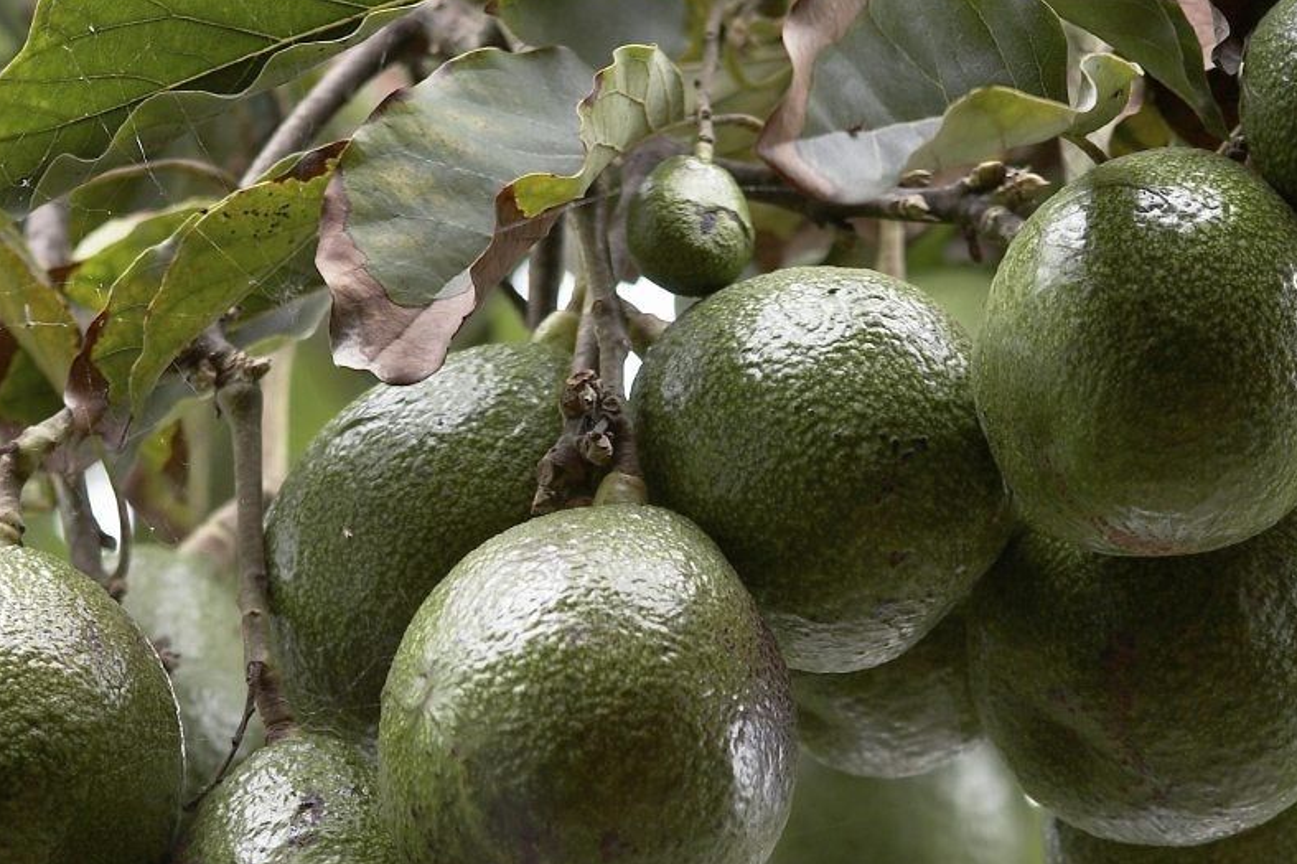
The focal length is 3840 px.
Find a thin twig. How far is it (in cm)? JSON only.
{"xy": [254, 544], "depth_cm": 79.4}
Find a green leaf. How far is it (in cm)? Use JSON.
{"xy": [163, 48], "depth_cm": 81.2}
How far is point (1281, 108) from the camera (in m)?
0.724
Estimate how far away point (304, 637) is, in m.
0.790
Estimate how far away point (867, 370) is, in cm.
74.1
